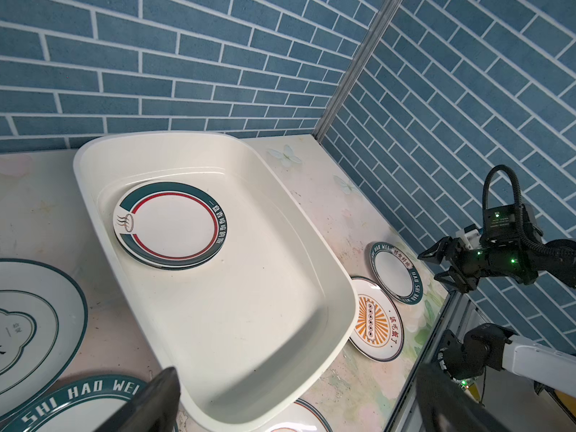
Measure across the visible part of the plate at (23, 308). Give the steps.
Real size ~ 16.6 cm
Edge pixels: (23, 260), (23, 407)
Apparent size = 407 - 260 = 147 px
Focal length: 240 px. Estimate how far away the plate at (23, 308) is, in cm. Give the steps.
Depth = focal length * real size / apparent size = 240 * 16.6 / 147 = 27.1 cm
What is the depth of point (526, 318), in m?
0.709
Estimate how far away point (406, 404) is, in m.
0.471
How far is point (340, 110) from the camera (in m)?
0.909
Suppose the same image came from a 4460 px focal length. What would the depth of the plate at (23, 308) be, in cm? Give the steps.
Depth = focal length * real size / apparent size = 4460 * 16.6 / 147 = 503.6 cm
